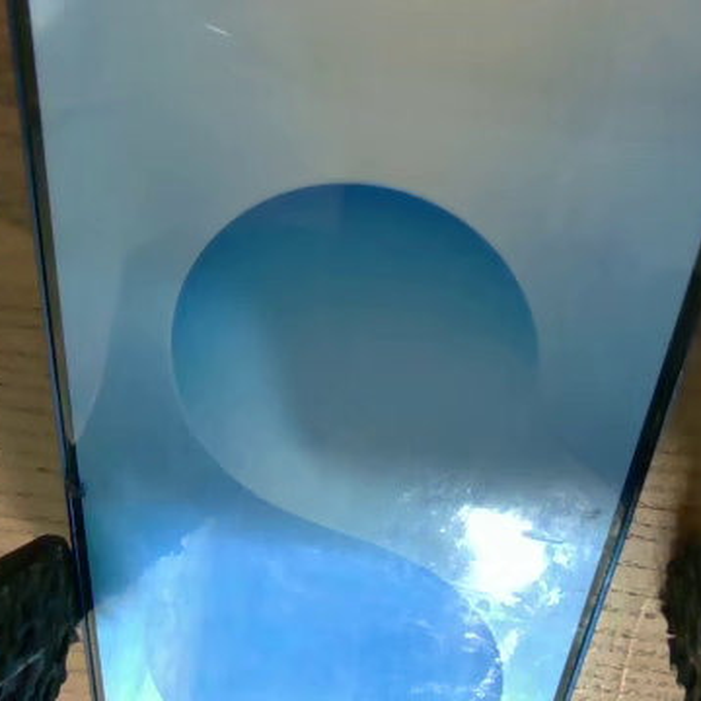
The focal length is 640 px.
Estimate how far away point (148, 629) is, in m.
0.099
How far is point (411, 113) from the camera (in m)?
0.069
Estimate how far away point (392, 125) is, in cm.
6.9
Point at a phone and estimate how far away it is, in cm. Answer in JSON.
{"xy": [386, 197], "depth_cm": 7.2}
